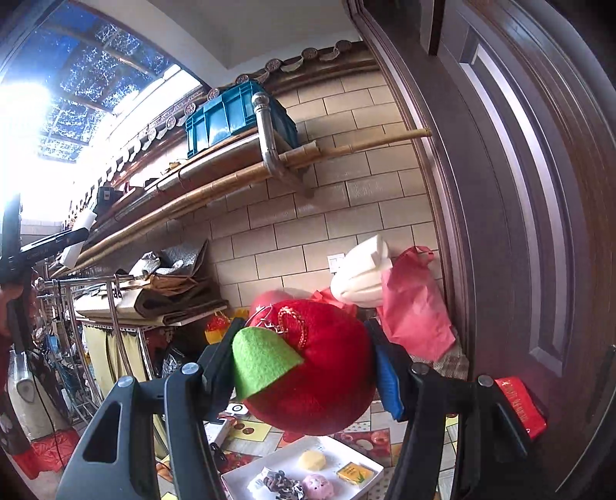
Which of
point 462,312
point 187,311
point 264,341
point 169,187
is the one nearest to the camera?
point 264,341

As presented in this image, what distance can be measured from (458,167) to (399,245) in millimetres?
497

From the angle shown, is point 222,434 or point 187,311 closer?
point 222,434

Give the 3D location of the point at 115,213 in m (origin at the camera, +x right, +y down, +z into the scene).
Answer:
(-1.039, -0.258, 0.971)

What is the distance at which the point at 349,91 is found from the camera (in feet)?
3.568

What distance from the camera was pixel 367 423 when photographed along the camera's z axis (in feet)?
1.887

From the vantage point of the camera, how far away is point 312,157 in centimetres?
74.6

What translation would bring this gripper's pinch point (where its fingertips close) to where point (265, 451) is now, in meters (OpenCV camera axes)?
(-0.115, 0.510, 0.380)

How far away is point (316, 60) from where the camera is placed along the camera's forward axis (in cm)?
100.6

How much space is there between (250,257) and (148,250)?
93.3 centimetres

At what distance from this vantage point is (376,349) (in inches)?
3.57

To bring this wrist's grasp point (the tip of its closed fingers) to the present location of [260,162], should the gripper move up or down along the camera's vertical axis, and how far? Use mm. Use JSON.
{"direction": "up", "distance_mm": 388}

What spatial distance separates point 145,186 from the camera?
0.905 metres

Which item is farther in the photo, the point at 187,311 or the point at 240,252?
the point at 240,252

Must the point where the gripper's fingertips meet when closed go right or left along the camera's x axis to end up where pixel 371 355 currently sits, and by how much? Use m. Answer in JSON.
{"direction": "right", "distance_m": 0.026}

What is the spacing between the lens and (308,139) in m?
1.168

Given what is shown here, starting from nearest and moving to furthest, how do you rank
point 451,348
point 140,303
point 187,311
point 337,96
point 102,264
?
point 451,348 < point 140,303 < point 187,311 < point 337,96 < point 102,264

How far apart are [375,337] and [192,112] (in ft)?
5.467

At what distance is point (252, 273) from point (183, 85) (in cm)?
191.1

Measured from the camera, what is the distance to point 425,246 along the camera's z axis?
944 millimetres

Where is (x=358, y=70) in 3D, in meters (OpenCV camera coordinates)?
(0.312, -1.121, 1.042)

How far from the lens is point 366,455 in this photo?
1.431ft

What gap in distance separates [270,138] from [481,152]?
734 mm

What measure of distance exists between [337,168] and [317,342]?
45.66 inches

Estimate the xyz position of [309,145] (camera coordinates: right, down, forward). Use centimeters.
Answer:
(1.3, -37.8, 72.0)

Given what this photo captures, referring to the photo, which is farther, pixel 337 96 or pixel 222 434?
pixel 337 96

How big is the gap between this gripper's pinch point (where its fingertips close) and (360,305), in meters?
0.838
